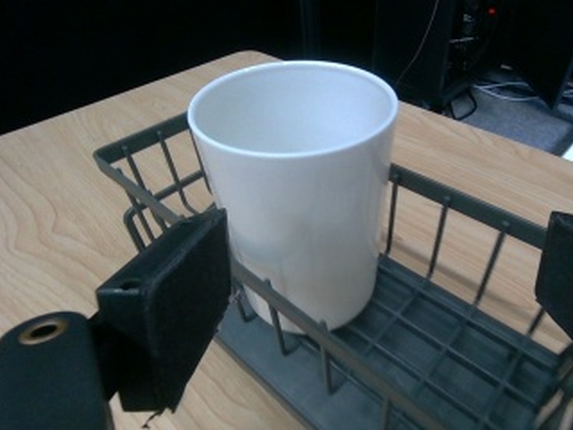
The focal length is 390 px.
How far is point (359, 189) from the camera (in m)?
0.13
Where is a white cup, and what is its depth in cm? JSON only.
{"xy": [290, 120], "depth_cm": 17.5}
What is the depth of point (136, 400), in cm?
6.5
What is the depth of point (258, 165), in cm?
11.3
